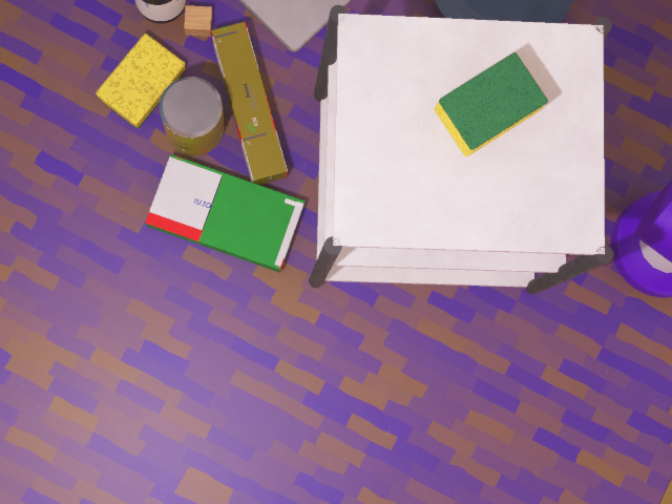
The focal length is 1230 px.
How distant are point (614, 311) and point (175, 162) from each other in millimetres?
586

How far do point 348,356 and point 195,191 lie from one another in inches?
10.97

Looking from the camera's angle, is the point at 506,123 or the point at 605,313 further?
the point at 605,313

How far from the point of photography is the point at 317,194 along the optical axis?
155.6 centimetres

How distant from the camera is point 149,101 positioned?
1.528 meters

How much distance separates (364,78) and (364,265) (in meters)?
0.233

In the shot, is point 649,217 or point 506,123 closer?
point 506,123

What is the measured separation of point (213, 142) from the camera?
1.516 metres

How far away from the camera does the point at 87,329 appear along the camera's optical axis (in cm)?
151.3

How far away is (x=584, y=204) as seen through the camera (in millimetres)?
1249

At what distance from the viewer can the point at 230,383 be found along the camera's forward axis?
4.976 ft

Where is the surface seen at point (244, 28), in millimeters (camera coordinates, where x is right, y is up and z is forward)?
(-115, 279, 1535)

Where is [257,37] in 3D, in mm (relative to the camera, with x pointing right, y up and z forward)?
(-101, 276, 1578)

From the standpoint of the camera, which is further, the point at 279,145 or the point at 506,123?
the point at 279,145

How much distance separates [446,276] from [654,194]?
28.3 centimetres

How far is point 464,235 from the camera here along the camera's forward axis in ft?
4.056

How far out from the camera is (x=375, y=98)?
4.098 ft

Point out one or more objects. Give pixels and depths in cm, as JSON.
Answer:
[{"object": "can", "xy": [192, 116], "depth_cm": 144.6}, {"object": "block", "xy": [197, 20], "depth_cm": 154.8}, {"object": "box", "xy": [249, 104], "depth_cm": 152.3}]
